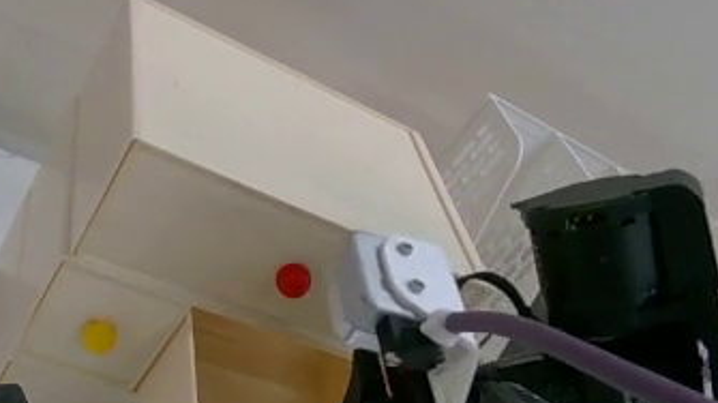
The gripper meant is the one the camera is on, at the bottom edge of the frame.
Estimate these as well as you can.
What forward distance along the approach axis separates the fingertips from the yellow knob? 0.198 m
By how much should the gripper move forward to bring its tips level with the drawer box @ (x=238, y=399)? 0.211 m
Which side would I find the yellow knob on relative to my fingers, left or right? left
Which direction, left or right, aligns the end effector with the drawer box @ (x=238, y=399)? left
